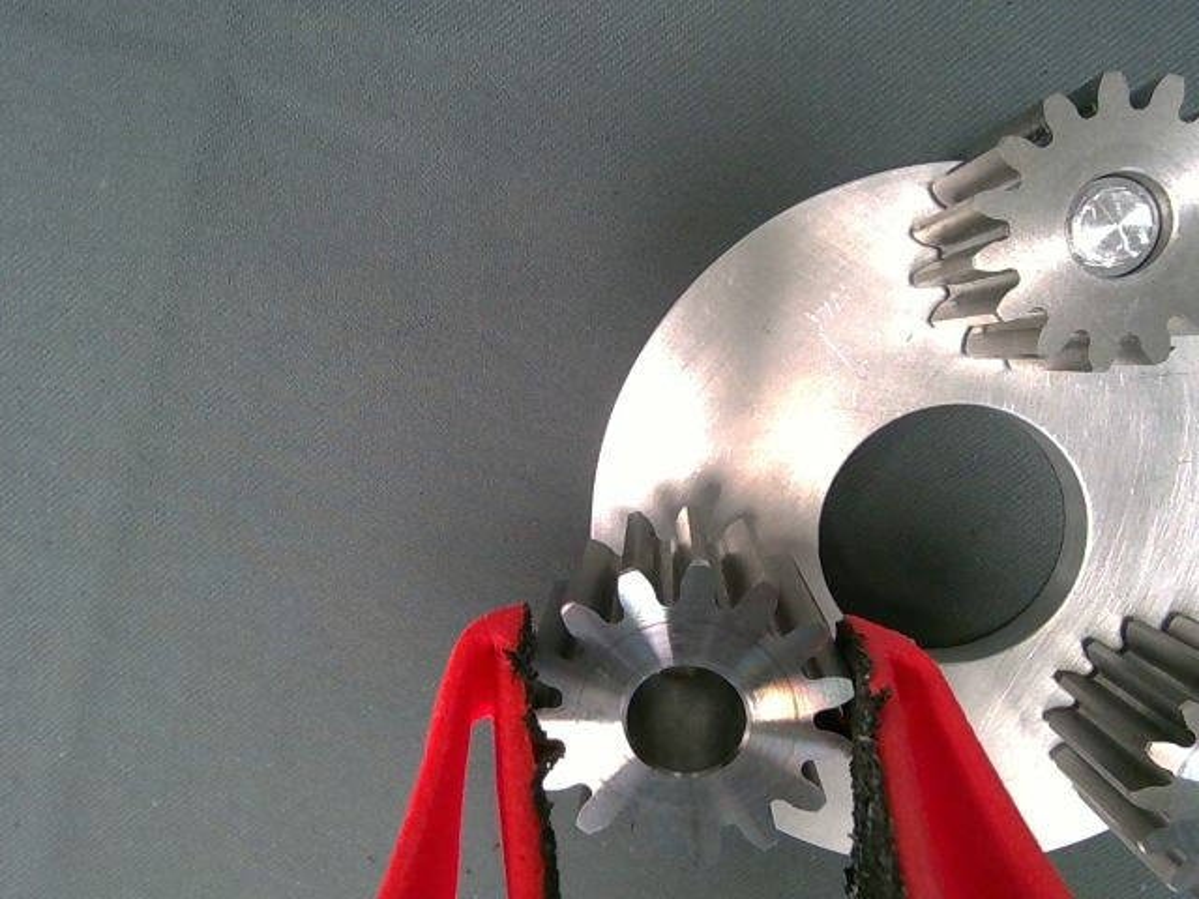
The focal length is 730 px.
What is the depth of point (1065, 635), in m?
0.135
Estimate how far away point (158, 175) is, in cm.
13.9
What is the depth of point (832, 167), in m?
0.134
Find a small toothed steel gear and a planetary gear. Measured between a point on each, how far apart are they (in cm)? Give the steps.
Small toothed steel gear: pixel (1063, 233), depth: about 10.4 cm
Planetary gear: pixel (1130, 725), depth: about 12.2 cm
Offset across the image: about 8.1 cm
Depth offset = 12.2 - 10.4 = 1.8 cm
Total distance = sqrt(offset across the image^2 + depth offset^2) = sqrt(8.1^2 + 1.8^2) = 8.3 cm
